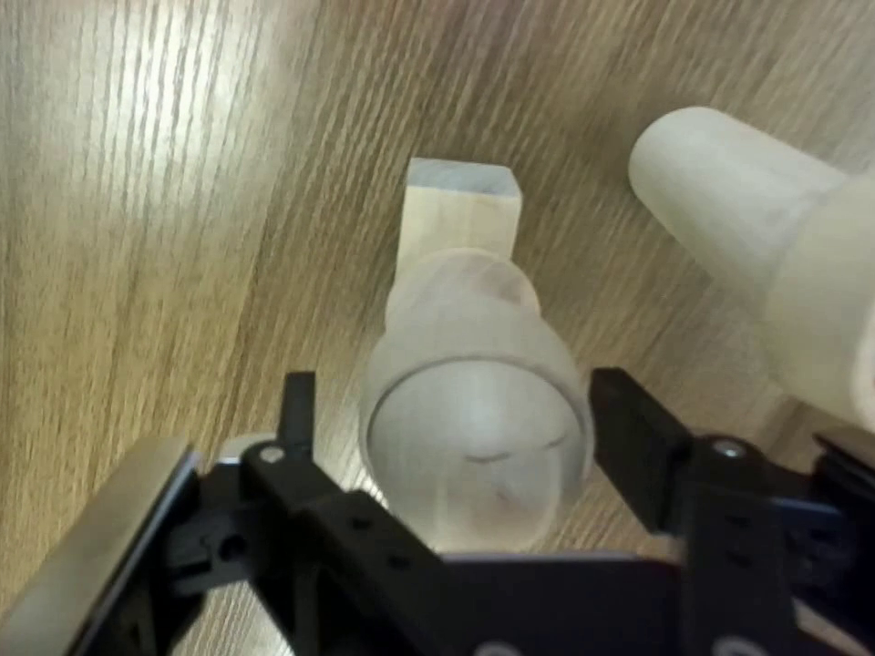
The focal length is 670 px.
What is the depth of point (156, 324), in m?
0.234
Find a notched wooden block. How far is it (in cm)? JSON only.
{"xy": [463, 214], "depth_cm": 17.5}
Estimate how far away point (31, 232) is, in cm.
22.2
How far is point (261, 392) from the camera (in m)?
0.242
